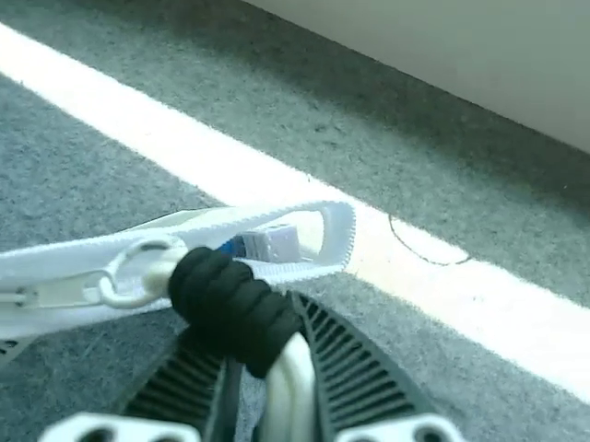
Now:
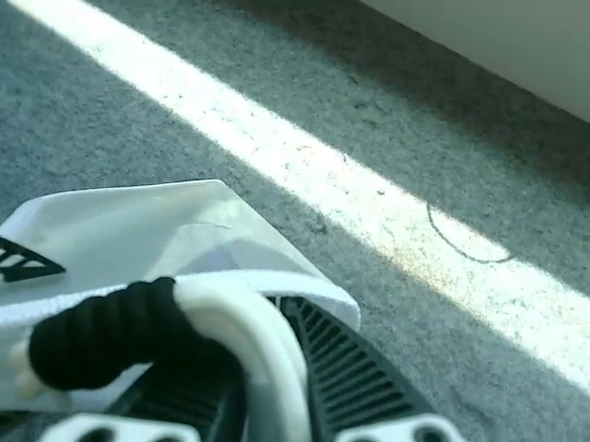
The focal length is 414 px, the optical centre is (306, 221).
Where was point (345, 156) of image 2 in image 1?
[309, 176]
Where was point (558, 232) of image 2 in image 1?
[511, 231]
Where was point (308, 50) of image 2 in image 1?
[268, 80]
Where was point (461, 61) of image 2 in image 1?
[411, 80]
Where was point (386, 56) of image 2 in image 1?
[342, 81]
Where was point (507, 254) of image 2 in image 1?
[465, 255]
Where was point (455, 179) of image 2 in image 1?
[413, 189]
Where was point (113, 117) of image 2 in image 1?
[85, 157]
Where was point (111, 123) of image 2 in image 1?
[83, 163]
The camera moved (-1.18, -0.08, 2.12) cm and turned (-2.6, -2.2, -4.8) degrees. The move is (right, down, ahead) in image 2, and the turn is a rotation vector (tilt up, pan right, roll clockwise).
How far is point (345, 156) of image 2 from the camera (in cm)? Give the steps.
In image 1: (309, 176)
Lens distortion: small
With the camera's turn undone = (309, 176) rotated by (2.6, 2.2, 4.8) degrees = (330, 158)
Shift in x = 330 − 345 = -15 px
Pixels from centre = 330 − 306 = 24 px
Depth = (focal length × move right − pixels from centre × move ahead) ÷ shift = (414 × (-1.18) − 24 × 2.12) ÷ (-15) = (-488.52 − 50.88) ÷ (-15) = -539.4 ÷ (-15) = 36.0 cm
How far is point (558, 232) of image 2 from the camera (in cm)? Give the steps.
In image 1: (511, 231)
Lens distortion: small
With the camera's turn undone = (511, 231) rotated by (2.6, 2.2, 4.8) degrees = (530, 230)
Shift in x = 530 − 558 = -28 px
Pixels from centre = 530 − 306 = 224 px
Depth = (focal length × move right − pixels from centre × move ahead) ÷ shift = (414 × (-1.18) − 224 × 2.12) ÷ (-28) = (-488.52 − 474.88) ÷ (-28) = -963.4 ÷ (-28) = 34.4 cm
